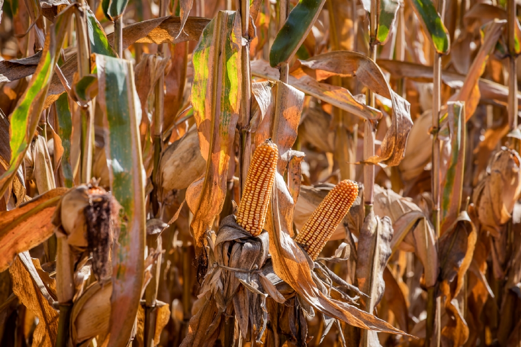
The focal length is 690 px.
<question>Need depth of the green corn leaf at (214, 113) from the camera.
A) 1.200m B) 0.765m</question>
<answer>A</answer>
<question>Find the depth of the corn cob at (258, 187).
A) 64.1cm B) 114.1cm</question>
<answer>B</answer>
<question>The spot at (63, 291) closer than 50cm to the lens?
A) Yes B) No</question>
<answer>B</answer>
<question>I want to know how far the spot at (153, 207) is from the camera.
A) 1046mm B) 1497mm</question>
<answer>B</answer>
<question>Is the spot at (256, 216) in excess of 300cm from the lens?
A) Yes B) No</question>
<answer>B</answer>
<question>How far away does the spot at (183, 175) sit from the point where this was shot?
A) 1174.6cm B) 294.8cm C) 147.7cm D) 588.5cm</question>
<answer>C</answer>
